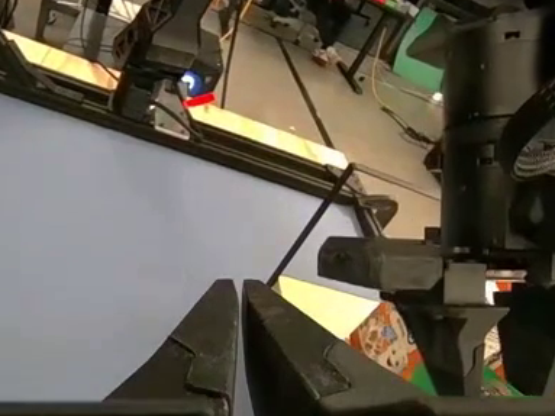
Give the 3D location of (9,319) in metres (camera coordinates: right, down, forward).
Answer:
(-0.205, 0.085, 0.330)

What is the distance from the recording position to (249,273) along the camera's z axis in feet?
1.69

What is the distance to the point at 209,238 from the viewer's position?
0.53m

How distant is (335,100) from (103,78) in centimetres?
338.7

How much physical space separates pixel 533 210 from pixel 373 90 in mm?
4414

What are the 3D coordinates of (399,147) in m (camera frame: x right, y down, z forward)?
(0.883, -0.449, 3.701)

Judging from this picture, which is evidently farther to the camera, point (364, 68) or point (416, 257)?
point (364, 68)

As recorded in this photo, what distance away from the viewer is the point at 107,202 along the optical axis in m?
0.49

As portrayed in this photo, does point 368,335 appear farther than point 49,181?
No

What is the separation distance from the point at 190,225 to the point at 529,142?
37.0cm

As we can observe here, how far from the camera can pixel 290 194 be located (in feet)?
2.30

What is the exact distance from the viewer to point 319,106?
11.898ft

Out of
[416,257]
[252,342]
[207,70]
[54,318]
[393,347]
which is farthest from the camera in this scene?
[207,70]

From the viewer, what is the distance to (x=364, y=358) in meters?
0.07

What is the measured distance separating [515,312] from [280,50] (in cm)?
417.0

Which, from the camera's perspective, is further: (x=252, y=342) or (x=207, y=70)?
(x=207, y=70)

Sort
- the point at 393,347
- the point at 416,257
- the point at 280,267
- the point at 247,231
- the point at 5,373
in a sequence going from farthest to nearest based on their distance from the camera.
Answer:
the point at 247,231, the point at 280,267, the point at 393,347, the point at 5,373, the point at 416,257

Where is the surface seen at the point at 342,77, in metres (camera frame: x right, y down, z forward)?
(0.575, -1.195, 4.517)

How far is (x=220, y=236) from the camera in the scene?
0.54 meters

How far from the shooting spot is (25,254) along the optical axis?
384 millimetres

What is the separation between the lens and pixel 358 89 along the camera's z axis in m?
4.40

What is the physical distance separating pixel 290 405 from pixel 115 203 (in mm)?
466

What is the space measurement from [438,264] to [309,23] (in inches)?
166.17
